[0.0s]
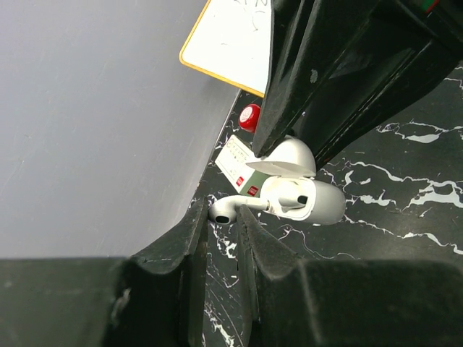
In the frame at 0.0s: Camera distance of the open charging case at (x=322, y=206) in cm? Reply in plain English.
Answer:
Its depth is about 12.5 centimeters.
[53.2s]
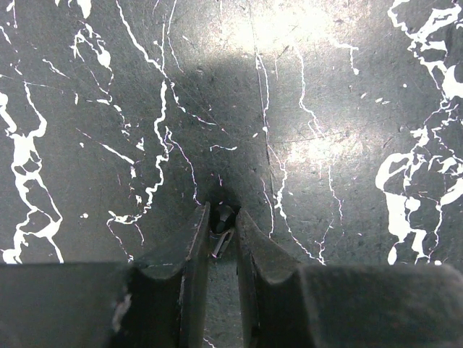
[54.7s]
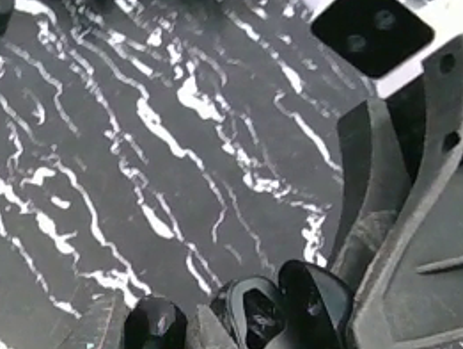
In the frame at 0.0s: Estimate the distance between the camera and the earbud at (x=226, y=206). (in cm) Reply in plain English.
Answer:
Around 14.0 centimeters.
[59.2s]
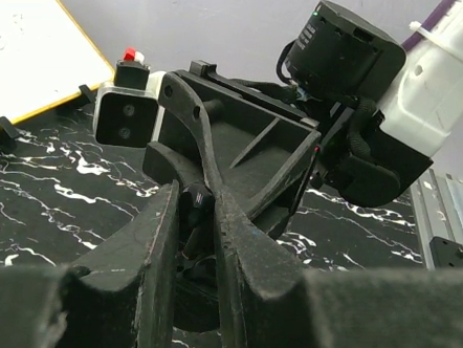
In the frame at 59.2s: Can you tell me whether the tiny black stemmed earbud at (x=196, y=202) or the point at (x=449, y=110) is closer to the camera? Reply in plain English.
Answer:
The nearer one is the tiny black stemmed earbud at (x=196, y=202).
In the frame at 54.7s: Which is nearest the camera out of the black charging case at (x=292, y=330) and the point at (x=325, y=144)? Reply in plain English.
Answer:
The black charging case at (x=292, y=330) is closer to the camera.
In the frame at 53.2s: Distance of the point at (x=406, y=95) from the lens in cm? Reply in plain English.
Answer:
13.0 centimeters from the camera.
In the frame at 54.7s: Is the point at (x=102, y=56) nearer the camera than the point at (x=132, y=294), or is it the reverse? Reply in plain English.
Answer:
Going with the point at (x=132, y=294).
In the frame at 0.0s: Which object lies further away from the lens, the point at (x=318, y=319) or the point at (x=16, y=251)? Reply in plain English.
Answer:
Probably the point at (x=16, y=251).
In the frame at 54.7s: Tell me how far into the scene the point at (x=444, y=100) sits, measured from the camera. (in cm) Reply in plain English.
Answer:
It's about 25.0 centimeters away.
